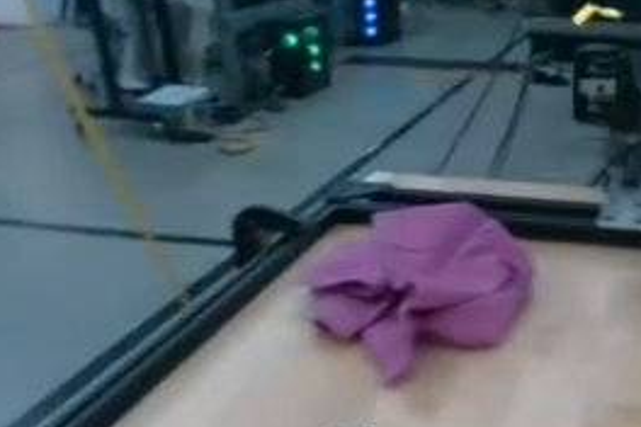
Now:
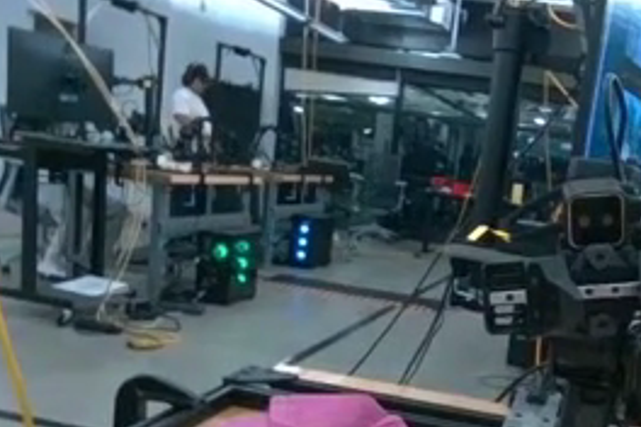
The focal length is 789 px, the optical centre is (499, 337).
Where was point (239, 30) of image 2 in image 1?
out of view
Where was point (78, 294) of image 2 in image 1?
[164, 106]
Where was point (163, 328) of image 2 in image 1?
[251, 130]
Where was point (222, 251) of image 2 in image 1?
[291, 40]
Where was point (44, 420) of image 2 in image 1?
[164, 236]
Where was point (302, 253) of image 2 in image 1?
[371, 29]
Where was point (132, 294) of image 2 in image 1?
[214, 99]
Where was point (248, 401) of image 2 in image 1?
[352, 217]
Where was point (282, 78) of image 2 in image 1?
out of view
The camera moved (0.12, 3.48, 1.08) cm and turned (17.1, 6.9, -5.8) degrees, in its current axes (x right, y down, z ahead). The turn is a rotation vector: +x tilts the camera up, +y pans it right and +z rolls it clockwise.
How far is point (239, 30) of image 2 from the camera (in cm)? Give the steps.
Match in image 1: out of view, so can't triangulate
Estimated depth ≈ 521.7 cm
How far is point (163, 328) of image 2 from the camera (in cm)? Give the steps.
Match in image 1: (251, 130)
Lens distortion: small
Without the rotation = (251, 130) rotated by (-17.1, -6.9, 5.8) degrees = (164, 337)
Shift in y = 337 - 328 = 9 px, too small to triangulate
Estimated depth ≈ 400.7 cm
